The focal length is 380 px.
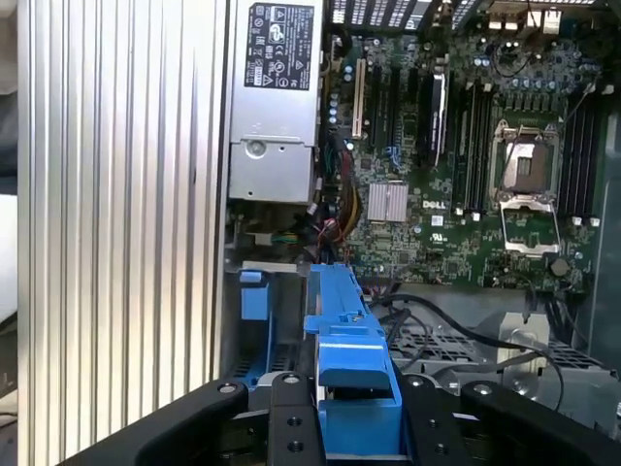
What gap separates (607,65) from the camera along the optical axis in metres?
0.424

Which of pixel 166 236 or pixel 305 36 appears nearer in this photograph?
pixel 305 36

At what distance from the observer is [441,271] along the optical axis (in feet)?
1.466

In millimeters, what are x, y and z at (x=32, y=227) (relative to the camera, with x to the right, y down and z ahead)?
(-358, -10, 480)

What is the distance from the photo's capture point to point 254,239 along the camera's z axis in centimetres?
34.2

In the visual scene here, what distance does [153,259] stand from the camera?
1.554 feet

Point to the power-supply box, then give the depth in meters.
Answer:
[273,116], 0.293 meters

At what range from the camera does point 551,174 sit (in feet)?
1.425

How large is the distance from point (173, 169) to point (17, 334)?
29.5cm

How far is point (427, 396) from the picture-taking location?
9.6cm

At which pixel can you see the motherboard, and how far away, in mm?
(466,185), 436 mm

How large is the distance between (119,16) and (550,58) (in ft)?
1.665

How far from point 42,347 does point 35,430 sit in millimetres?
108

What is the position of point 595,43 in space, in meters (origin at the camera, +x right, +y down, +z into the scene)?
(0.319, -0.217, 0.425)

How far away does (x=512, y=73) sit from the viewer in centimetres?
42.8

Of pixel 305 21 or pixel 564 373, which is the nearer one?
pixel 305 21

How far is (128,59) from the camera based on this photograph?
1.497 feet

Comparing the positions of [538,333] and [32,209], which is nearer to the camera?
[538,333]

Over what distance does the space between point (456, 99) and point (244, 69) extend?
258 millimetres
